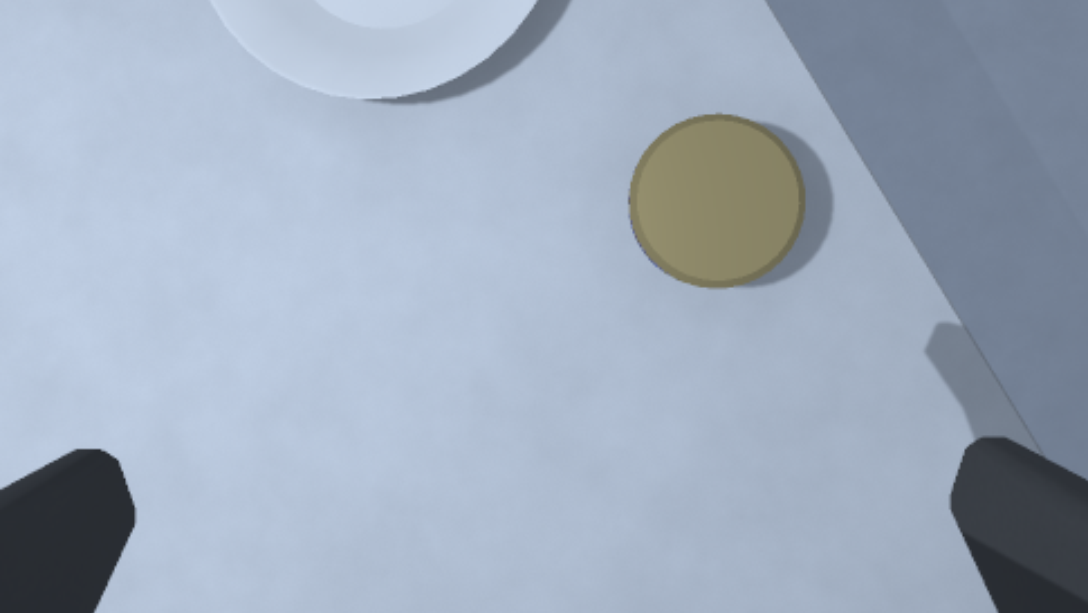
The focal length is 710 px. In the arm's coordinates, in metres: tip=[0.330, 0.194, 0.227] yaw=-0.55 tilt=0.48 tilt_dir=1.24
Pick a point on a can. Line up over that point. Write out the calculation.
Can: at (716, 200)
Spot straight below the gripper: (610, 312)
Offset right in the picture ≈ 0.053 m
Offset up in the picture ≈ 0.056 m
Picture right, in the arm's axes = (cos(yaw), sin(yaw)) = (cos(-0.55), sin(-0.55)) = (0.853, -0.523)
Picture up, in the arm's axes = (-sin(yaw), cos(yaw)) = (0.523, 0.853)
Move = offset right · picture right + offset up · picture up = 0.053 · (0.853, -0.523) + 0.056 · (0.523, 0.853) = (0.074, 0.020) m
Target = tip + move = (0.330, 0.194) + (0.074, 0.020) = (0.404, 0.214) m
Length of the move = √(0.074² + 0.020²) = 0.077 m
Lined up already (within 0.02 m)? 0.077 ≥ 0.02, so no
